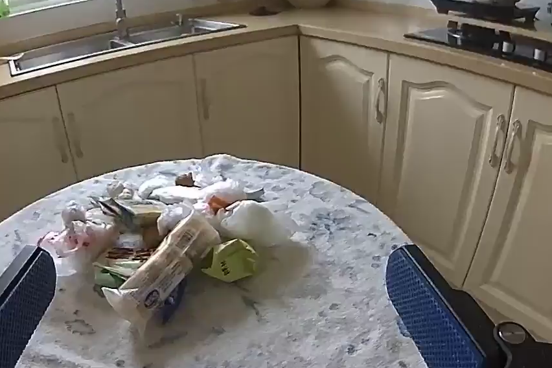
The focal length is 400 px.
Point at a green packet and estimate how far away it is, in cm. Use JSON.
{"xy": [235, 261], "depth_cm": 37.5}
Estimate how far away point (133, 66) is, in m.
1.094
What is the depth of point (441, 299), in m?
0.078
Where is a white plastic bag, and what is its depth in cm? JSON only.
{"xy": [253, 223], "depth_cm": 41.1}
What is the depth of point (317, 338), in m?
0.303
